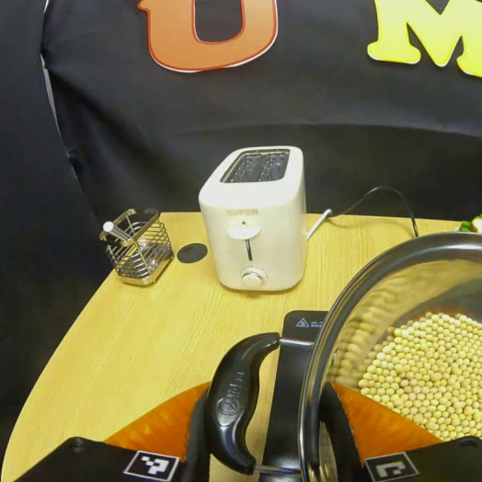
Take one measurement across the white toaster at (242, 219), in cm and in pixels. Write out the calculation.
Real size ≈ 11.3 cm
Opposite edges: (204, 222), (305, 216)
Size in pixels = √((305 - 204)² + (222 - 216)²) = 101 px
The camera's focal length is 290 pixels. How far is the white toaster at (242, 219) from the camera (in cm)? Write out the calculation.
Depth = focal length × real size / size in pixels = 290 × 11.3 / 101 = 32.4 cm
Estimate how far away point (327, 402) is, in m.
0.110
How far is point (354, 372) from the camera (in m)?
0.171
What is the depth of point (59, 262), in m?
0.542
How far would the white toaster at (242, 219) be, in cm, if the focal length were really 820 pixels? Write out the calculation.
Depth = focal length × real size / size in pixels = 820 × 11.3 / 101 = 91.7 cm
